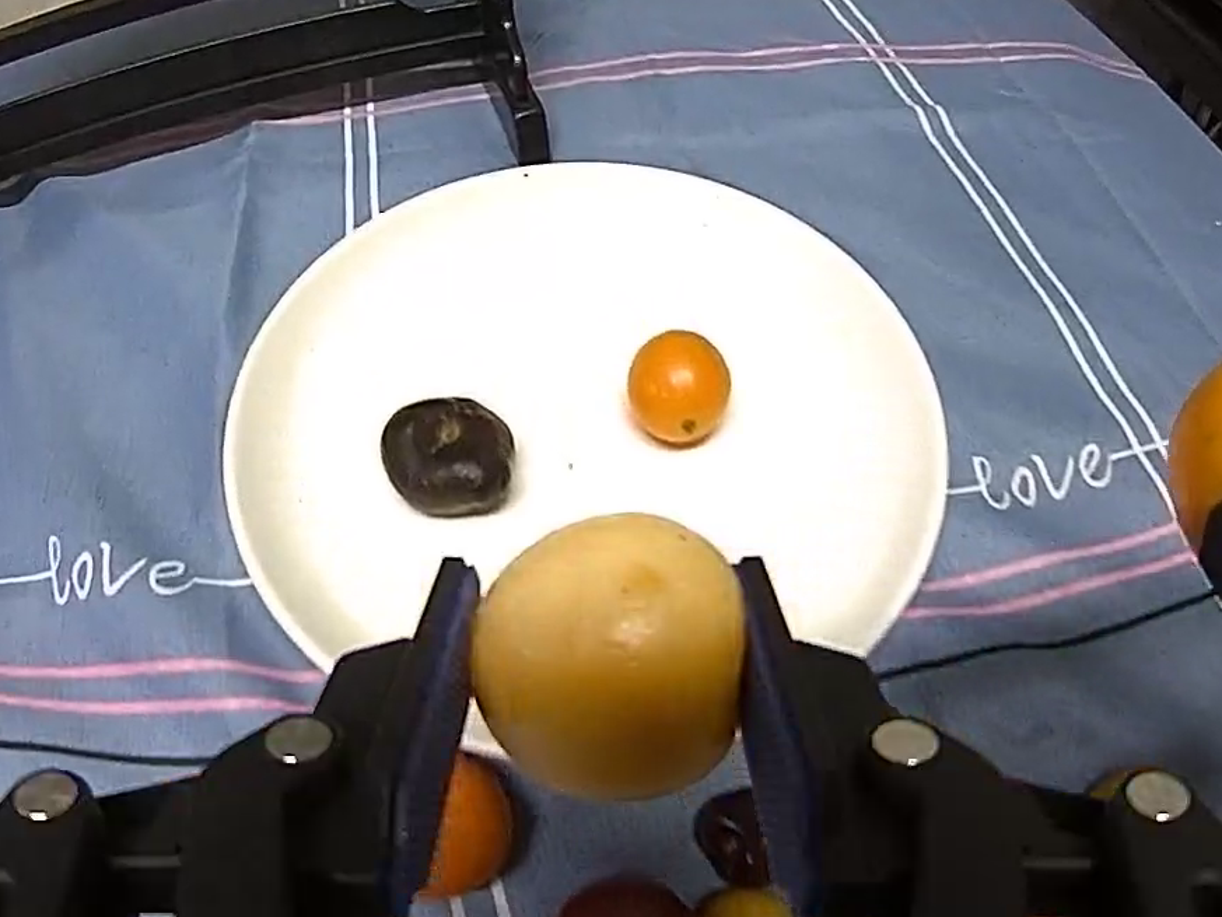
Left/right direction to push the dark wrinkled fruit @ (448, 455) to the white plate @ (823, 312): right.
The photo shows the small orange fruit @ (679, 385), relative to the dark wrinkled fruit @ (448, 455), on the right.
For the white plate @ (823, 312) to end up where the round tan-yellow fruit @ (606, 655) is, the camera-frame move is 91 mm left, 52 mm down and 247 mm back.
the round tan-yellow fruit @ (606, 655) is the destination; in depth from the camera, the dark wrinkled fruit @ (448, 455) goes closer
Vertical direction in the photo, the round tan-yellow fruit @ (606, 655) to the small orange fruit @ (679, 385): up.
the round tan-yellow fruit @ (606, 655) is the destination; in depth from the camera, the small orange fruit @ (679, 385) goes closer
